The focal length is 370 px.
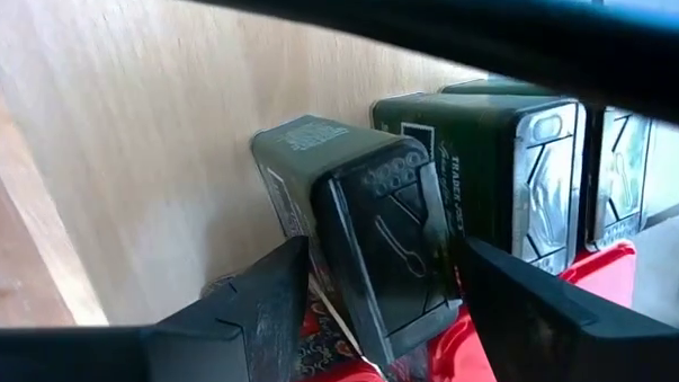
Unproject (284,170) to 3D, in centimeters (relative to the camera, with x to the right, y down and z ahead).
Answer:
(-1.6, -0.6, 11.0)

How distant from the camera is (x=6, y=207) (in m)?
0.245

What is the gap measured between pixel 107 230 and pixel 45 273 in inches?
7.03

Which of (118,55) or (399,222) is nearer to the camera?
(399,222)

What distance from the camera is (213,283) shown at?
15.7cm

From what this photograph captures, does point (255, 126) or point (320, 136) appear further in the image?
point (255, 126)

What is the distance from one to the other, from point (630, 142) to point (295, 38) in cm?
12.5

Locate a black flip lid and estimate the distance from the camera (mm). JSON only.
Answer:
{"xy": [373, 249], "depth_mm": 93}

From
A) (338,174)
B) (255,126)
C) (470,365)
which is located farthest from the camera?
(255,126)

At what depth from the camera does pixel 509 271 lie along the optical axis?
0.079 m

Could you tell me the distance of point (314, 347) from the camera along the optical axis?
11.1 cm

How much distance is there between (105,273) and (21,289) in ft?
0.592

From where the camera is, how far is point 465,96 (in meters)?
0.136

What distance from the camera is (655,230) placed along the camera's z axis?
6.779 feet

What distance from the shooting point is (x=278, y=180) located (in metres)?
0.122

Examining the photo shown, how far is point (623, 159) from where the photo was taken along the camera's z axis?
0.115 meters

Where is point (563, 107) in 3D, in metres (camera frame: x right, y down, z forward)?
(0.063, -0.024, 0.100)

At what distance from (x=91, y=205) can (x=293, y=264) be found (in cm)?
9.3
